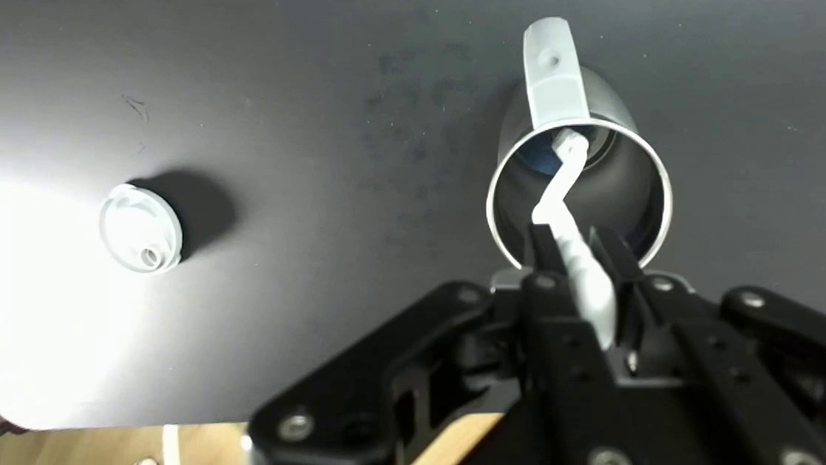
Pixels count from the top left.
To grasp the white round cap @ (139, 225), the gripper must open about 8.8 centimetres.
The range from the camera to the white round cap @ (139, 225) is 53.1 centimetres.
